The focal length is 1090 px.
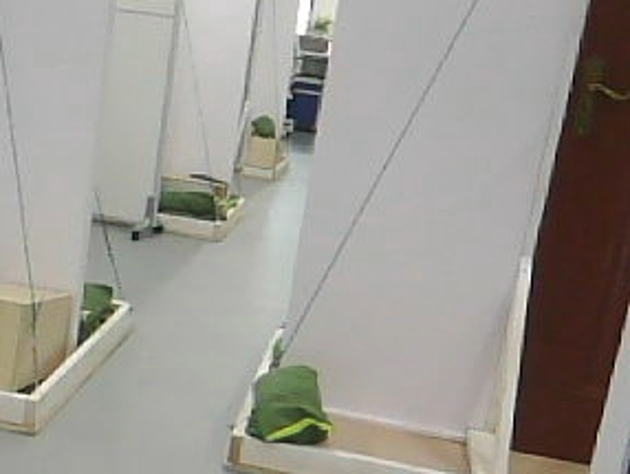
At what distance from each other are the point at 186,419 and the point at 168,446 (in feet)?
0.773

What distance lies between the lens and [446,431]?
129.86 inches

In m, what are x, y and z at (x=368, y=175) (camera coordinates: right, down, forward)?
(0.152, -0.176, 3.210)

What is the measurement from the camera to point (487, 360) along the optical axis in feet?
10.680

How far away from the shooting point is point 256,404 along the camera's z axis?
2.875m

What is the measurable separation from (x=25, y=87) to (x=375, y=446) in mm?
1465

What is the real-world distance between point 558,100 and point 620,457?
2.725 meters

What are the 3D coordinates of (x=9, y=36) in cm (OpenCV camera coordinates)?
(-89.4, -59.2, 318.3)

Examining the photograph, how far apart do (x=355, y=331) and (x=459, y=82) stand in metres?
0.767

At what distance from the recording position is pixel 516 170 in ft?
10.394

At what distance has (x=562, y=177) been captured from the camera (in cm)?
315.7

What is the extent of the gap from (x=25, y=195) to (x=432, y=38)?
1.266 meters

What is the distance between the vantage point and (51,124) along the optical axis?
3216 millimetres

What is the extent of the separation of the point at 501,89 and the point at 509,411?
883mm

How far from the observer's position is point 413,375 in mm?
3281

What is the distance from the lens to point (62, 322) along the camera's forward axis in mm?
3189

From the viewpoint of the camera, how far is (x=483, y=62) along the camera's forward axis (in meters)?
3.138

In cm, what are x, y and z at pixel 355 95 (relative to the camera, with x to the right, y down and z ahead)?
(11.2, -39.9, 318.4)
